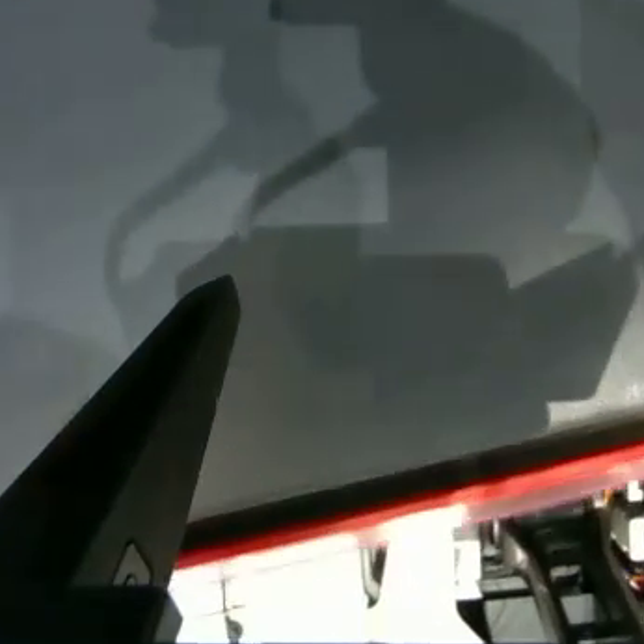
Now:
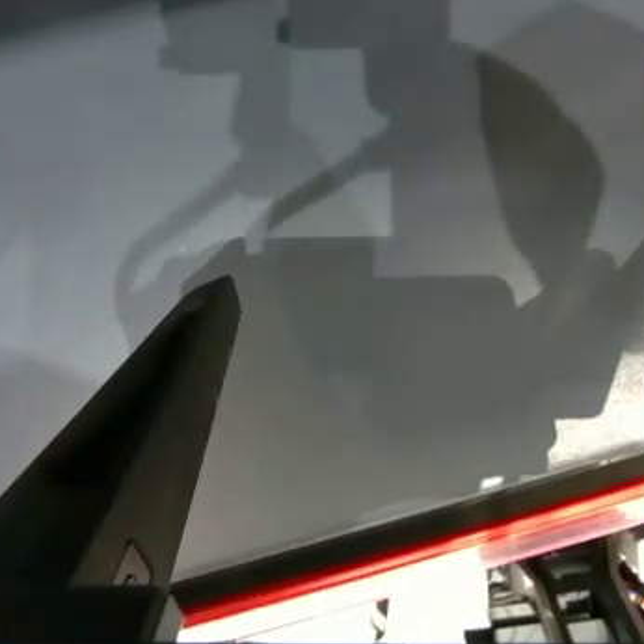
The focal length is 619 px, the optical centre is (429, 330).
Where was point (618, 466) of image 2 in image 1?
out of view
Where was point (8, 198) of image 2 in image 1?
[88, 101]
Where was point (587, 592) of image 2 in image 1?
[578, 567]
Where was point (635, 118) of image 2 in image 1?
out of view
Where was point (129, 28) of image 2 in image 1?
out of view
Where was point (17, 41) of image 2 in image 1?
out of view
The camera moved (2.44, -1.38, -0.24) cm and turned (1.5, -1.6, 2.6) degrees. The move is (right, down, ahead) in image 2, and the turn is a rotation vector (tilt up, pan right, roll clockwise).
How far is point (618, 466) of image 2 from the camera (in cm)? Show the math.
Match in image 1: out of view, so can't triangulate
Estimated depth: about 17.0 cm
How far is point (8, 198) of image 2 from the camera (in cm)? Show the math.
Match in image 1: (88, 101)
Lens distortion: small
Corrected for the turn = (88, 101) rotated by (-1.5, 1.6, -2.6) degrees = (104, 137)
Parallax in x = 104 - 8 = 96 px
Pixels from centre = 104 - 429 = -325 px
Depth = (focal length * move right - pixels from centre * move ahead) / parallax = (619 * 2.44 - (-325) * (-0.24)) / 96 = (1510.36 - 78) / 96 = 1432.36 / 96 = 14.9 cm
